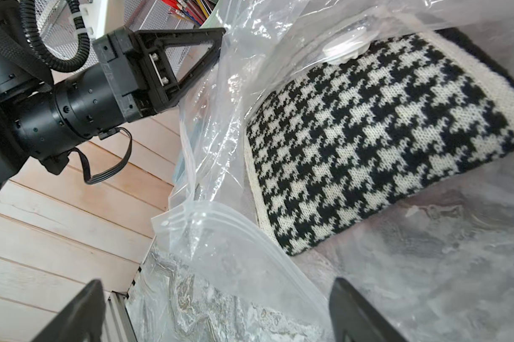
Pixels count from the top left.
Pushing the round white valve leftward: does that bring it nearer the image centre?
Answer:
yes
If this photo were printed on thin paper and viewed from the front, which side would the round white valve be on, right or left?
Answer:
right
